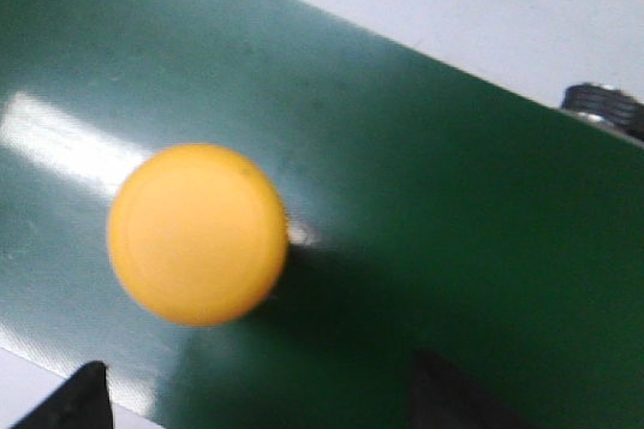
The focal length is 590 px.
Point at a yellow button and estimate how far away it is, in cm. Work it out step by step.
Pixel: (196, 225)
Edges: (197, 144), (197, 325)
Span in pixels = 325 - 144 = 181 px
Actual span ≈ 3.4 cm
Depth = focal length × actual span / span in pixels = 590 × 3.4 / 181 = 11.1 cm
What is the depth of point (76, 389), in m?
0.098
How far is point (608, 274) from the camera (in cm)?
19.0
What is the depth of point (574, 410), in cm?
18.8
